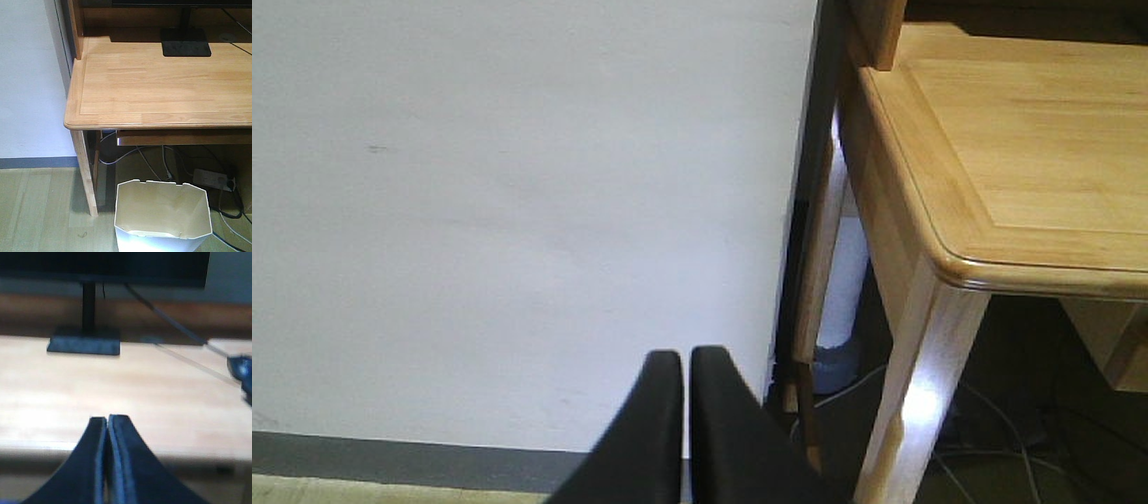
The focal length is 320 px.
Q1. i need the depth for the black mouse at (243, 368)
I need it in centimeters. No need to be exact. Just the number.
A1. 68

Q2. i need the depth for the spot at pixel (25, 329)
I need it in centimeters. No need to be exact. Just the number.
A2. 88

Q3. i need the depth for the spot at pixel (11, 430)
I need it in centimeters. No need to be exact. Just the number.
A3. 48

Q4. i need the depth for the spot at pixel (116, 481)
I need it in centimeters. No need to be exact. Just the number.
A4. 9

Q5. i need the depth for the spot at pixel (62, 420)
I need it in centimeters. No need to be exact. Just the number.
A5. 52

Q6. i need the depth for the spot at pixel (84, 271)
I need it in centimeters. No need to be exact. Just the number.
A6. 72

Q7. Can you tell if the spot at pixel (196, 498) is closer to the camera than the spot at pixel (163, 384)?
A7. Yes.

